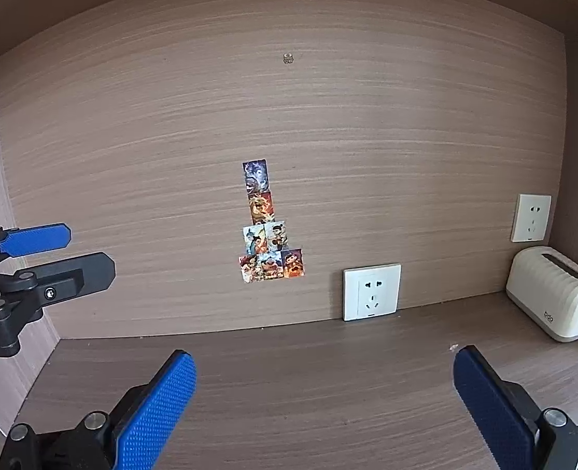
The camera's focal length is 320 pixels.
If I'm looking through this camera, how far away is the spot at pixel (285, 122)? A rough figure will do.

About 36 cm

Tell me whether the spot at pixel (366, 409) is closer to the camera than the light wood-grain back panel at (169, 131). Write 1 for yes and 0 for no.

1

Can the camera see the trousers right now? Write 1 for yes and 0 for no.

0

